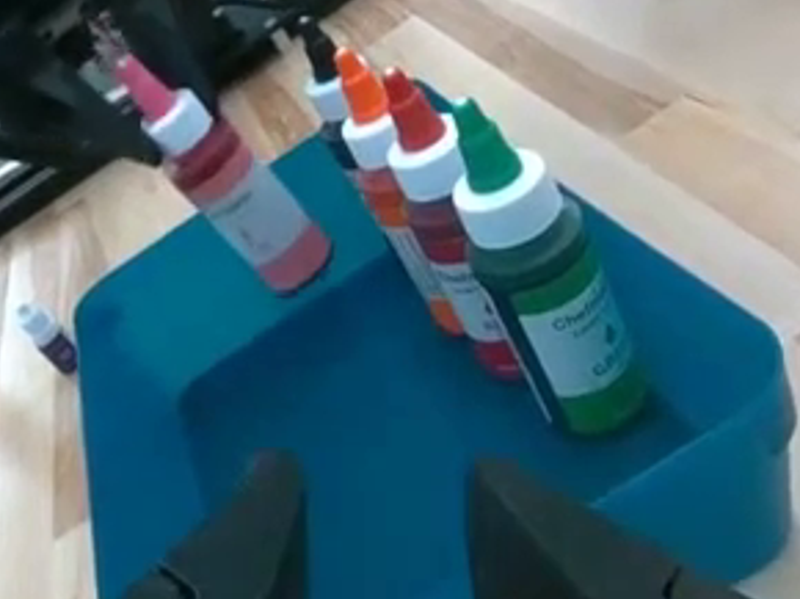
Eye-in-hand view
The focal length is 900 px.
Which half of the photo could you skip when looking for the green-capped bottle @ [533, 258], left or right?
=> left
Is the horizontal gap from the green-capped bottle @ [533, 258] to the left edge bigger than half the image width?
=> yes
